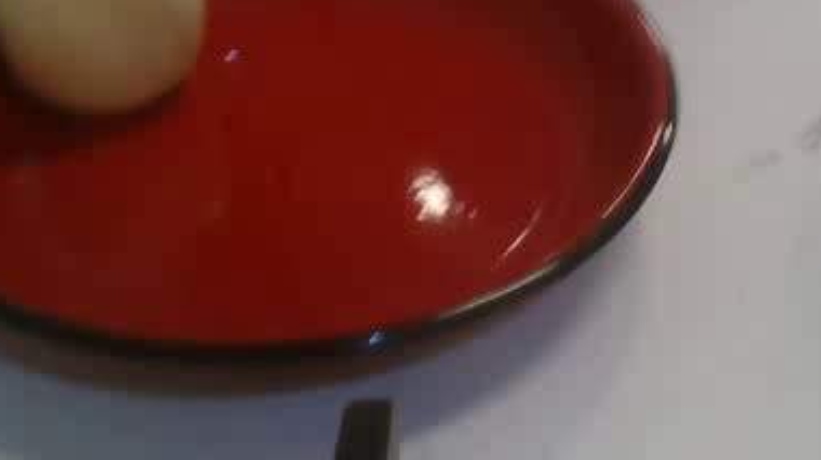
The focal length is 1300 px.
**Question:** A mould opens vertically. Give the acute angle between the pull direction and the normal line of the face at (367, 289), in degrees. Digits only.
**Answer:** 2

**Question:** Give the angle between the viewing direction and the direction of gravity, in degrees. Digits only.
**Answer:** 49

